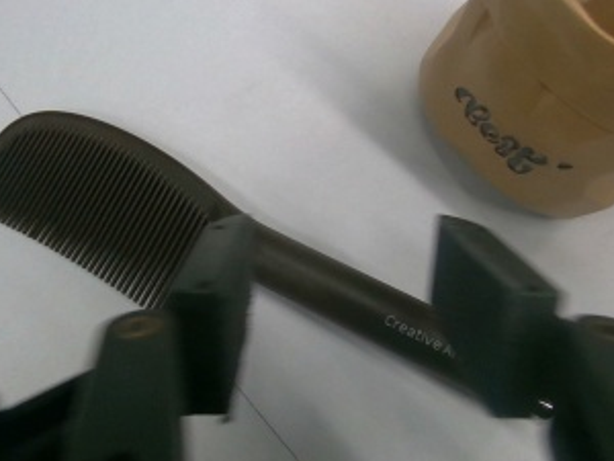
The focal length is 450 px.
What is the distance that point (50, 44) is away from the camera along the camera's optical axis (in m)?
0.187

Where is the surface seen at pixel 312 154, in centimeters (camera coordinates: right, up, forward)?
(0.2, 2.9, 16.9)

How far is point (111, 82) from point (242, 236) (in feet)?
0.418

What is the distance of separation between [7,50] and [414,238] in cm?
18.7

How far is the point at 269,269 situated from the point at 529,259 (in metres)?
0.090

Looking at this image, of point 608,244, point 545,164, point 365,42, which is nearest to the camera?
point 545,164

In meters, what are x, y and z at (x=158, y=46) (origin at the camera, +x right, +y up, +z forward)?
(-0.062, 0.077, 0.184)

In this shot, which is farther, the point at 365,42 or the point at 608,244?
the point at 365,42

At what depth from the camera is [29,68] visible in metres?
0.185

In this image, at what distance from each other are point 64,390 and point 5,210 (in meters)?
0.132

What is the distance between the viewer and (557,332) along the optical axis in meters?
0.070

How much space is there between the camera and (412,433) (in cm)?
14.4

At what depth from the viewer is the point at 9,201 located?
0.548 ft

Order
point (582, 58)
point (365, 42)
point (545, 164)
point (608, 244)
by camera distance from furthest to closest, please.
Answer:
point (365, 42) → point (608, 244) → point (545, 164) → point (582, 58)

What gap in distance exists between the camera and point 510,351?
7.3 cm

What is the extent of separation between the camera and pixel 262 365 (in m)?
0.151

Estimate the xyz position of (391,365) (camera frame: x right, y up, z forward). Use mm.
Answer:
(28, -45, 149)

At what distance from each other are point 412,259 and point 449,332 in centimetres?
6.5

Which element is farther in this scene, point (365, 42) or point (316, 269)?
point (365, 42)

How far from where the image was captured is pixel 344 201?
6.45 inches

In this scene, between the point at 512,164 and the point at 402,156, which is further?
the point at 402,156

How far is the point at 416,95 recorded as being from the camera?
173mm
